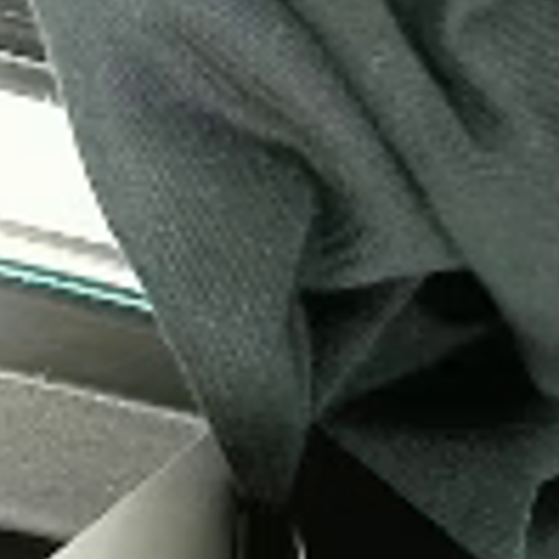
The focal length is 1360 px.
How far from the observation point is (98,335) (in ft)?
0.84

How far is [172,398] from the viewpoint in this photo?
261 mm

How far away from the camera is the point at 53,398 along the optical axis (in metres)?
0.26

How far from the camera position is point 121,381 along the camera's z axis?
10.20 inches

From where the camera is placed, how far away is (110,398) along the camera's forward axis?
258 millimetres

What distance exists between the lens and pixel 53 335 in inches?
10.03

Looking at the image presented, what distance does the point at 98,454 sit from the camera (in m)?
0.26
